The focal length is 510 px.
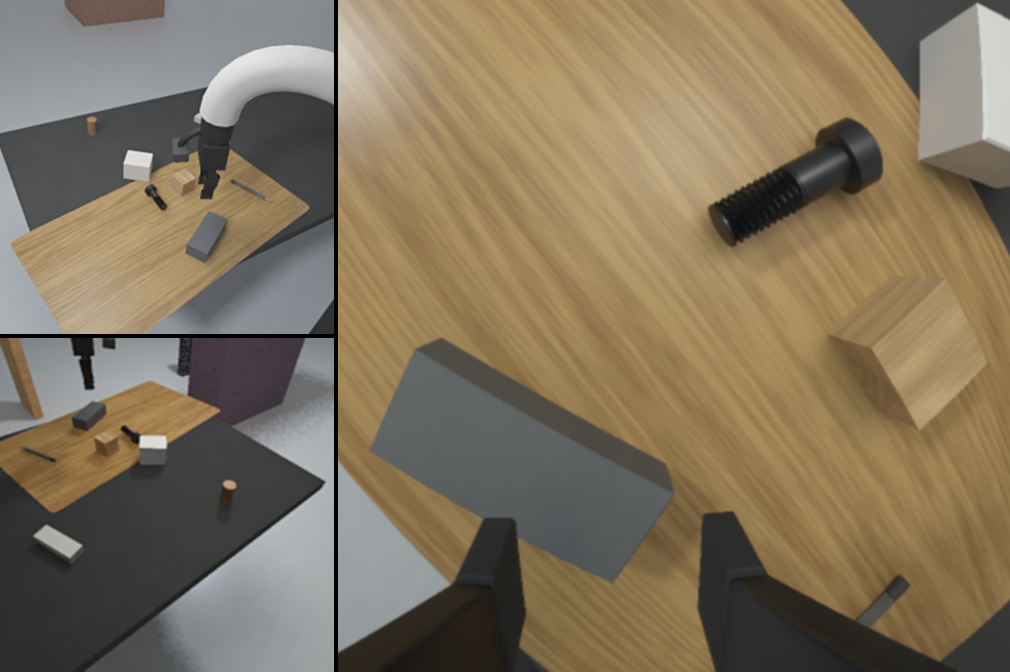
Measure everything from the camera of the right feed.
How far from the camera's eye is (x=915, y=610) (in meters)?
0.259

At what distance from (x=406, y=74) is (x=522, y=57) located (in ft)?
0.179

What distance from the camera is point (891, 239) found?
0.226 meters

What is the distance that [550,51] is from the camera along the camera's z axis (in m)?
0.196

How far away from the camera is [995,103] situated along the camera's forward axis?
169mm

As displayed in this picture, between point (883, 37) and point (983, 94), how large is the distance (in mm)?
71

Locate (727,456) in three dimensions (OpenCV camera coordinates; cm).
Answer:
(2.5, 5.4, 22.9)

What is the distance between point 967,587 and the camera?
0.263 m

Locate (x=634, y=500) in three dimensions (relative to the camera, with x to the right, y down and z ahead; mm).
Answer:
(-14, 63, 190)

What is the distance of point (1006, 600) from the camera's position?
0.892 ft

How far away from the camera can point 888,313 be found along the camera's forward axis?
198 millimetres

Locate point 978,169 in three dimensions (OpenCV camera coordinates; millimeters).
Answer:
(148, -78, 209)

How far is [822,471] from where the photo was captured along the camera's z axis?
0.776 ft

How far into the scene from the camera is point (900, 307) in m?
0.194
